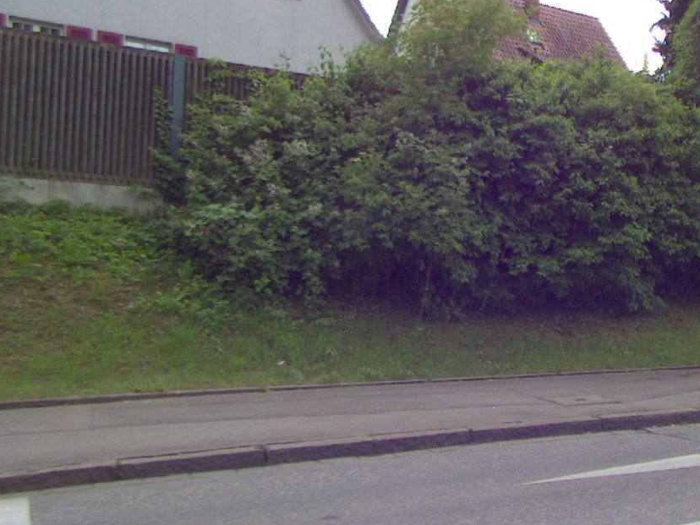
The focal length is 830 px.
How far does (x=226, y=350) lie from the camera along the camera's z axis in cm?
1015

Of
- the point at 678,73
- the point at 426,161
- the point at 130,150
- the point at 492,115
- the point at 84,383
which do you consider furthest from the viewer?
the point at 678,73

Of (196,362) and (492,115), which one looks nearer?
(196,362)

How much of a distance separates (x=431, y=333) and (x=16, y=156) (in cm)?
630

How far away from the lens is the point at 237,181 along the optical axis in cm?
1226

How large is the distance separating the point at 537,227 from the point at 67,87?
7048 millimetres

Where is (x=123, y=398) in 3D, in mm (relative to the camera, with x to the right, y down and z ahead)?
(-2162, 1282, 8785)

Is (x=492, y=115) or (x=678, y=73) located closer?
(x=492, y=115)

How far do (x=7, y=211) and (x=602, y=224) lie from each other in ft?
27.1

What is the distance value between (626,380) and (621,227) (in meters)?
2.83

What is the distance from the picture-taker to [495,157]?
11.6 meters

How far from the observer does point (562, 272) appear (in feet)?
40.4

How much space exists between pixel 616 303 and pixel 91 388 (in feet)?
26.9

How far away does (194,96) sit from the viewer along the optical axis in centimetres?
1346

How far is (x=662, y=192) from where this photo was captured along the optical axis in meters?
12.4

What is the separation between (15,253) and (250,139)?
3239 millimetres

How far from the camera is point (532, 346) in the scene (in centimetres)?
1144

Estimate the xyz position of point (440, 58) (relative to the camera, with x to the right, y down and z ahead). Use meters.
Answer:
(1.34, -2.88, 12.16)

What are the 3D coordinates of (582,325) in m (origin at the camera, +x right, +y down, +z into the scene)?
(3.55, 0.93, 12.38)

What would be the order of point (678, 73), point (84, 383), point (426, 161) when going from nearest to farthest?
point (84, 383)
point (426, 161)
point (678, 73)

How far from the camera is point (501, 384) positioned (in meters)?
9.49

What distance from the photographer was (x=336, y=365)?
33.3 ft

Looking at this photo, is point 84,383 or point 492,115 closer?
point 84,383
